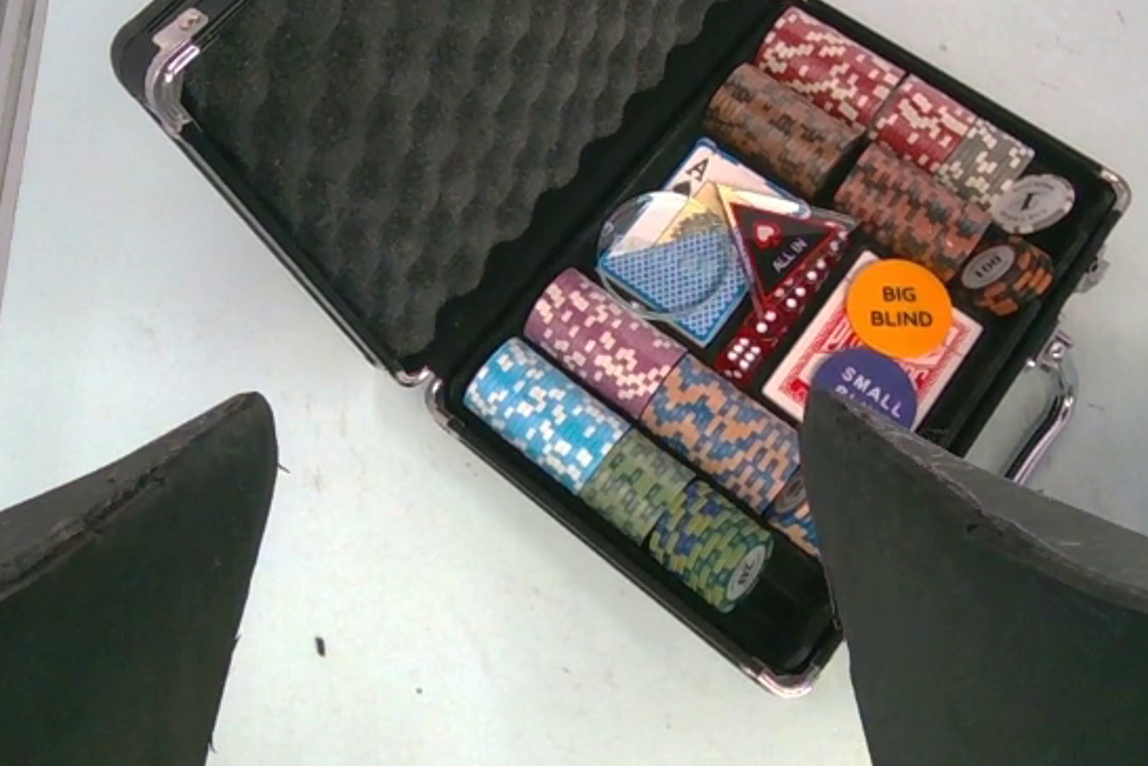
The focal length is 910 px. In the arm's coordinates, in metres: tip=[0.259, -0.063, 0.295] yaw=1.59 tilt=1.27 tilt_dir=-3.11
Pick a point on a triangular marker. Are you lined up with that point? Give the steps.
Triangular marker: at (772, 240)
Where the gripper would land if it went straight down: (565, 579)
Gap right in the image ≈ 0.102 m
Gap up in the image ≈ 0.153 m
Image right, in the arm's axes = (cos(yaw), sin(yaw)) = (cos(1.59), sin(1.59)) = (-0.019, 1.000)
Image up, in the arm's axes = (-sin(yaw), cos(yaw)) = (-1.000, -0.019)
Move = gap right × image right + gap up × image up = 0.102 × (-0.019, 1.000) + 0.153 × (-1.000, -0.019) = (-0.155, 0.099) m
Goal = tip + move = (0.259, -0.063) + (-0.155, 0.099) = (0.104, 0.036) m
Length of the move = √((-0.155)² + 0.099²) = 0.184 m
Lined up (within 0.02 m)? 0.184 ≥ 0.02, so no
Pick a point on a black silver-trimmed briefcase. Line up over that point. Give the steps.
Black silver-trimmed briefcase: at (490, 32)
Where the gripper would land if it went straight down: (565, 579)
Gap right in the image ≈ -0.023 m
Gap up in the image ≈ 0.186 m
Image right, in the arm's axes = (cos(yaw), sin(yaw)) = (cos(1.59), sin(1.59)) = (-0.019, 1.000)
Image up, in the arm's axes = (-sin(yaw), cos(yaw)) = (-1.000, -0.019)
Move = gap right × image right + gap up × image up = -0.023 × (-0.019, 1.000) + 0.186 × (-1.000, -0.019) = (-0.186, -0.027) m
Goal = tip + move = (0.259, -0.063) + (-0.186, -0.027) = (0.073, -0.090) m
Length of the move = √((-0.186)² + (-0.027)²) = 0.188 m
Already lined up (within 0.02 m)? 0.188 ≥ 0.02, so no
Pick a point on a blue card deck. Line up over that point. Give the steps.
Blue card deck: at (680, 272)
Where the gripper would land if it went straight down: (565, 579)
Gap right in the image ≈ 0.057 m
Gap up in the image ≈ 0.137 m
Image right, in the arm's axes = (cos(yaw), sin(yaw)) = (cos(1.59), sin(1.59)) = (-0.019, 1.000)
Image up, in the arm's axes = (-sin(yaw), cos(yaw)) = (-1.000, -0.019)
Move = gap right × image right + gap up × image up = 0.057 × (-0.019, 1.000) + 0.137 × (-1.000, -0.019) = (-0.138, 0.054) m
Goal = tip + move = (0.259, -0.063) + (-0.138, 0.054) = (0.121, -0.009) m
Length of the move = √((-0.138)² + 0.054²) = 0.148 m
Already lined up (within 0.02 m)? 0.148 ≥ 0.02, so no
